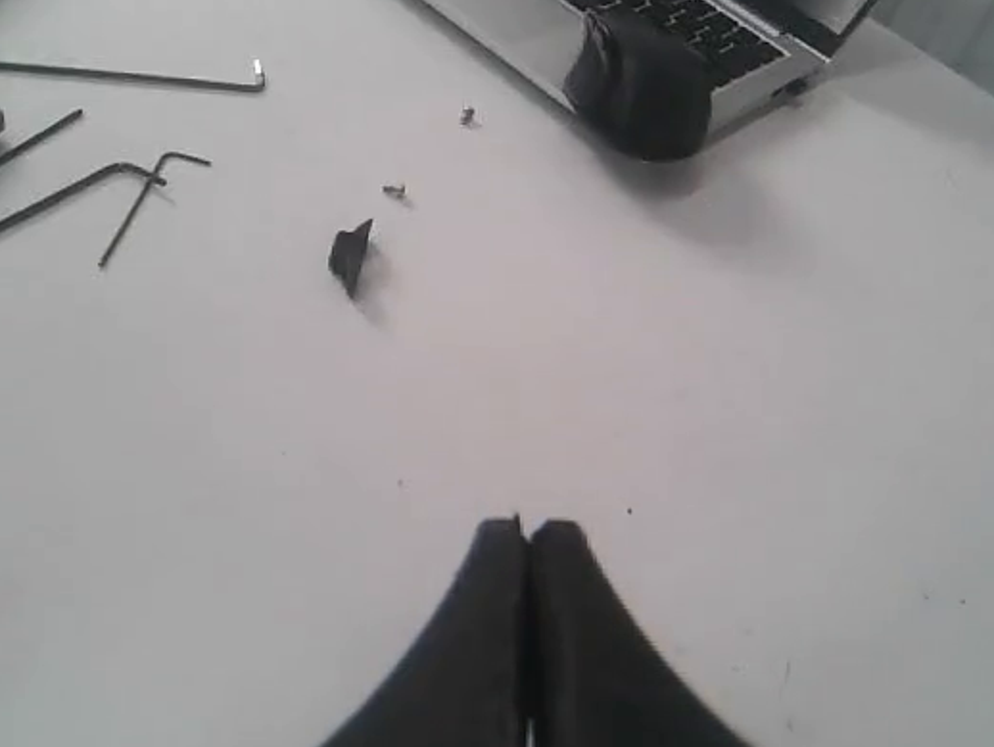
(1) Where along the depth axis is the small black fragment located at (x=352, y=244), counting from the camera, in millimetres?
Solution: around 341 millimetres
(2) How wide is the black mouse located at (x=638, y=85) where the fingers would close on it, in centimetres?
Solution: around 6.9 centimetres
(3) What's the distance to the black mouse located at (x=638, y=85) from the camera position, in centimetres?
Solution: around 42.4 centimetres
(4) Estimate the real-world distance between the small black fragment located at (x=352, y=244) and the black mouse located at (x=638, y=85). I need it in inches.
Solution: around 6.3 inches
